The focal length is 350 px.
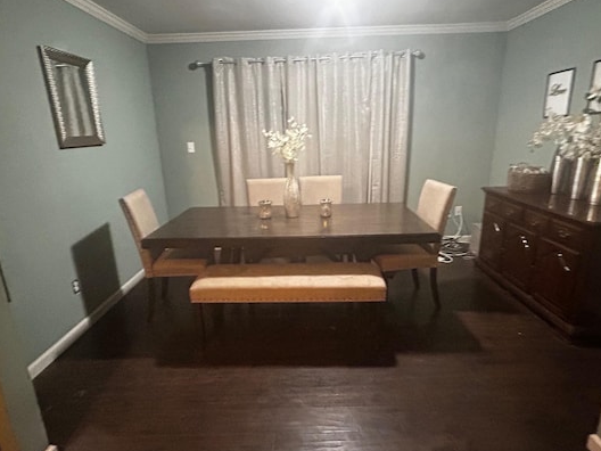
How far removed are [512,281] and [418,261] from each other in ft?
2.96

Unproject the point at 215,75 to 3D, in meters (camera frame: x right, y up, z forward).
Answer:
(-0.86, 1.51, 3.61)

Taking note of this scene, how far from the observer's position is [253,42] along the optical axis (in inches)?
142

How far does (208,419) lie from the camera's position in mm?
1692

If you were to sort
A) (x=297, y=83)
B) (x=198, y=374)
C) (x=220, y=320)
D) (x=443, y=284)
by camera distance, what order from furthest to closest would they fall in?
(x=297, y=83) > (x=443, y=284) > (x=220, y=320) > (x=198, y=374)

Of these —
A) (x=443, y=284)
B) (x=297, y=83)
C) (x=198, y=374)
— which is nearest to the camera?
(x=198, y=374)

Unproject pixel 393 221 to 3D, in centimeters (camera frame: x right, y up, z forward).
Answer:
(63, 3, 238)

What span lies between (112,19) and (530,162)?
152 inches

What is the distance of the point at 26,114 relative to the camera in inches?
81.3

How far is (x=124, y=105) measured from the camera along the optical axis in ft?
10.5

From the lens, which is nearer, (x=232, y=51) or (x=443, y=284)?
(x=443, y=284)

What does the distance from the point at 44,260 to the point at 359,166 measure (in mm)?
2856

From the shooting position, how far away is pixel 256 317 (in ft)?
8.68

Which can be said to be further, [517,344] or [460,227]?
[460,227]

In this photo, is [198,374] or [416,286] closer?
[198,374]

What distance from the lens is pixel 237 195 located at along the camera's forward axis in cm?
393

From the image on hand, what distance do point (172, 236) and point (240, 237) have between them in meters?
0.44

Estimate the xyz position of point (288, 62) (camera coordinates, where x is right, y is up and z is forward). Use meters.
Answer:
(-0.12, 1.64, 3.58)

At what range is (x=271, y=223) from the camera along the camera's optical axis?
242cm

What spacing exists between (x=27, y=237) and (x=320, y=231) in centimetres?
168

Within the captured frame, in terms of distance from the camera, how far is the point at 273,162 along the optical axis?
12.6 ft

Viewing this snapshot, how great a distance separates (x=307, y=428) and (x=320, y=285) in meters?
0.75

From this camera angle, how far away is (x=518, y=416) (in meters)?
1.64
